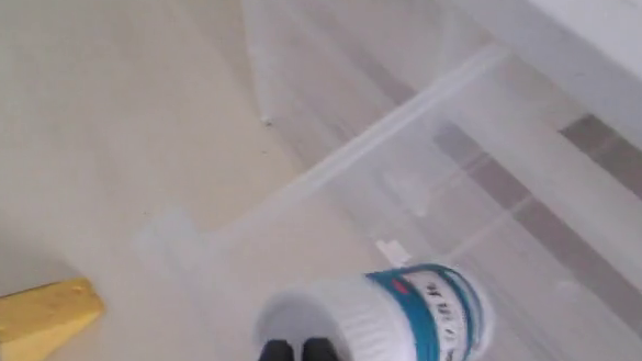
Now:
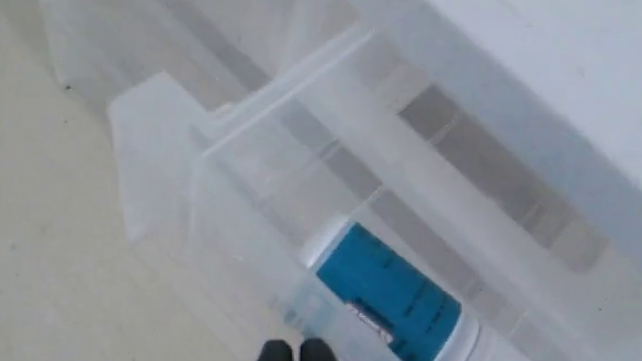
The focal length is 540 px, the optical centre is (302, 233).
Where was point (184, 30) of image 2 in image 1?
[355, 65]
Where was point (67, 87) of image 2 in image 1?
[268, 124]
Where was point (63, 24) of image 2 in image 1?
[266, 72]
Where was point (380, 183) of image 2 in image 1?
[527, 193]
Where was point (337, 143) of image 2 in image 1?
[485, 155]
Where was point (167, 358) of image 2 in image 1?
hidden
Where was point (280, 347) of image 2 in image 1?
on the gripper
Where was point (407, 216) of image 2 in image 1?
[558, 227]
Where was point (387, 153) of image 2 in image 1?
[535, 163]
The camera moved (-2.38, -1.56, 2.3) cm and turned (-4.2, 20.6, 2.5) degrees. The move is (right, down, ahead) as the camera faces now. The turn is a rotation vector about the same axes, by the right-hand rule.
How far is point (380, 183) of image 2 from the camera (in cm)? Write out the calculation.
Match in image 1: (527, 193)
Lens distortion: small
Without the rotation = (527, 193) rotated by (4.2, -20.6, -2.5) degrees = (319, 152)
Disparity in x = 319 - 380 = -61 px
Pixels from centre = 319 - 302 = 17 px
Depth = (focal length * move right - pixels from centre * move ahead) / disparity = (540 * (-2.38) - 17 * 2.3) / (-61) = (-1285.2 - 39.1) / (-61) = -1324.3 / (-61) = 21.7 cm
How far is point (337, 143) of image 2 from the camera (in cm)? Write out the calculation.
Match in image 1: (485, 155)
Lens distortion: small
Without the rotation = (485, 155) rotated by (4.2, -20.6, -2.5) degrees = (281, 115)
Disparity in x = 281 - 337 = -56 px
Pixels from centre = 281 - 302 = -21 px
Depth = (focal length * move right - pixels from centre * move ahead) / disparity = (540 * (-2.38) - (-21) * 2.3) / (-56) = (-1285.2 - (-48.3)) / (-56) = -1236.9 / (-56) = 22.1 cm
